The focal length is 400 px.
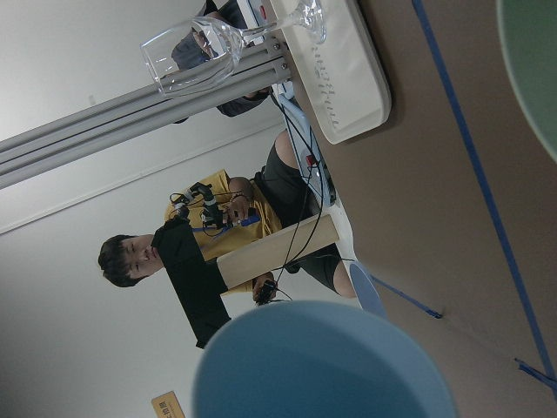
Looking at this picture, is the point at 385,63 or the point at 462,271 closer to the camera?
the point at 385,63

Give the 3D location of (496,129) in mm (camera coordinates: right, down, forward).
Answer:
(141, -53, 262)

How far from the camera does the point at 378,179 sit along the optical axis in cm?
49.3

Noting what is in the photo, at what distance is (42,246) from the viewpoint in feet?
7.92

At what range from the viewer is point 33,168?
1.950 feet

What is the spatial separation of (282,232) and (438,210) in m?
0.97

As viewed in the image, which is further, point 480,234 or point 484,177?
point 480,234

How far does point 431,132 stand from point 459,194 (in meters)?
0.06

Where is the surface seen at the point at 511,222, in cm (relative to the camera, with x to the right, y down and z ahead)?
(16.5, 0.8, 28.6)

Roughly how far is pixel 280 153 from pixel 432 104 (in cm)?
112.3

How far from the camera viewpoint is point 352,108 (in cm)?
46.9

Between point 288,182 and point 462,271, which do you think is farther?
point 288,182

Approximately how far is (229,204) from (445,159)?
1215mm

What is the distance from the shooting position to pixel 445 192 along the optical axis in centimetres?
35.6

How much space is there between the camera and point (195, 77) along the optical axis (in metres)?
0.45

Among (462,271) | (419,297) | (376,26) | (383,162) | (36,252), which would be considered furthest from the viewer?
(36,252)

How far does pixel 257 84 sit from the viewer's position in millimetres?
648

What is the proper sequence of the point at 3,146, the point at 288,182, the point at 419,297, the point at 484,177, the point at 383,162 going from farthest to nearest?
the point at 288,182 → the point at 3,146 → the point at 419,297 → the point at 383,162 → the point at 484,177

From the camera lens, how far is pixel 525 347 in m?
0.34

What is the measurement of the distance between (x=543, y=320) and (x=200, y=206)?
1309 mm

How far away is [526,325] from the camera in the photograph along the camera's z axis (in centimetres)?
32.1

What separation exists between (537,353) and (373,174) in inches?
10.11

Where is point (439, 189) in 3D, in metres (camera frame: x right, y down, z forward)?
(0.144, -0.020, 0.364)
